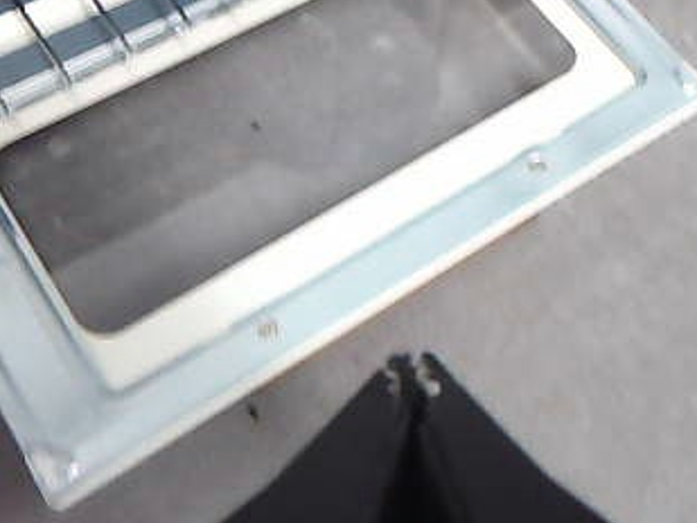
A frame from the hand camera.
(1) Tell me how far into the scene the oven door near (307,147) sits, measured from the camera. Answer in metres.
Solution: approximately 0.434 metres
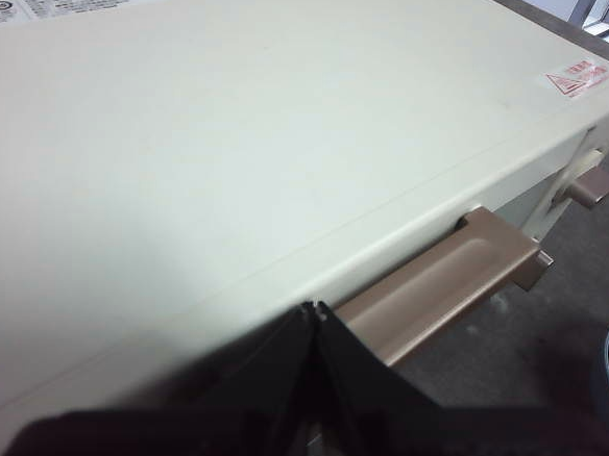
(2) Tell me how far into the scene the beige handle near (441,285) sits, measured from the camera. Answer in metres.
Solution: approximately 0.162 metres
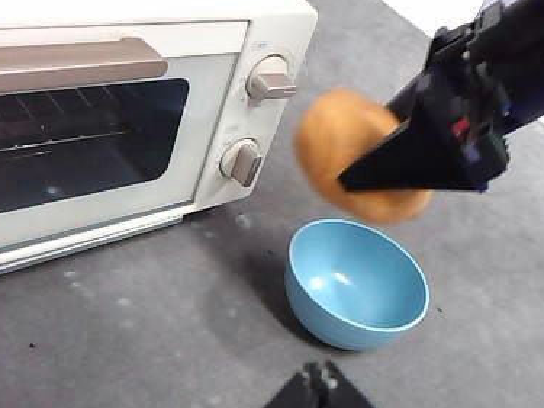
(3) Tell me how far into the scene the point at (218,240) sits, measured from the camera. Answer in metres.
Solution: approximately 0.571 metres
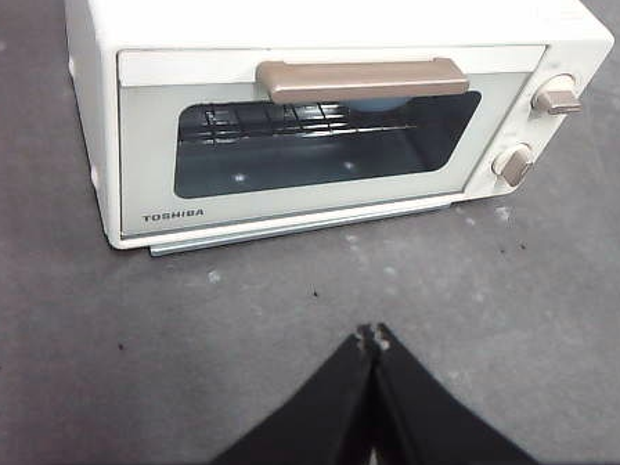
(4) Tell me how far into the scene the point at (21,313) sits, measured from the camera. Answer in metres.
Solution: approximately 0.444 metres
